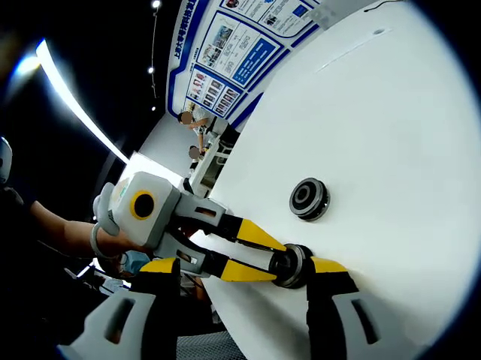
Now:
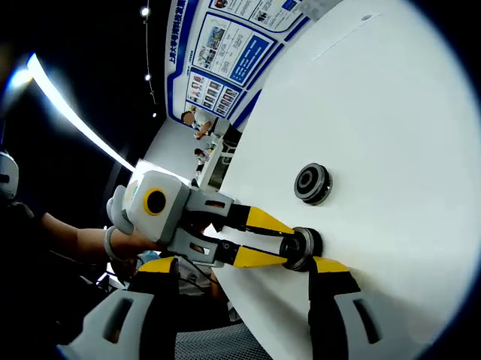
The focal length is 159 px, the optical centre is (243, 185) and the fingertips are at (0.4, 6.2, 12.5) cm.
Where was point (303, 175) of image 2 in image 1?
[300, 190]
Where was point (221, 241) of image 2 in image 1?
[209, 252]
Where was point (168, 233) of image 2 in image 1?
[155, 238]
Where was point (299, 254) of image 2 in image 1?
[290, 271]
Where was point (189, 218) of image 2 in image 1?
[178, 223]
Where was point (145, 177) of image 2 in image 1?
[134, 178]
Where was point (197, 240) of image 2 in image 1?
[184, 248]
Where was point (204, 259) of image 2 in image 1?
[191, 268]
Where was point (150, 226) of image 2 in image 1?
[136, 230]
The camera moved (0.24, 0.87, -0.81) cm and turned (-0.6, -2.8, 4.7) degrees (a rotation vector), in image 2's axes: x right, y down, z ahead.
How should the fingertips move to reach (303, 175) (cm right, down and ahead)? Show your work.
Match in image 1: (300, 190)
Lens distortion: small
With the camera's turn undone = (300, 190) rotated by (0.6, 2.8, -4.7) degrees = (309, 183)
Shift in y = 183 - 175 = 8 px, too small to triangulate
Depth: about 16.3 cm
Right of the camera: about 6.4 cm
Down from the camera: about -1.1 cm
From the fingertips = (right, down, depth) - fingertips = (6.4, -1.1, 16.3) - (0.4, 6.2, 12.5) = (6.0, -7.3, 3.8) cm
Between the fingers? no
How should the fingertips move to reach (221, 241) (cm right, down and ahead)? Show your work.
Match in image 1: (209, 252)
Lens distortion: too large to triangulate
Depth: about 14.7 cm
Right of the camera: about -2.2 cm
Down from the camera: about 5.5 cm
From the fingertips = (right, down, depth) - fingertips = (-2.2, 5.5, 14.7) - (0.4, 6.2, 12.5) = (-2.6, -0.7, 2.2) cm
Between the fingers? no
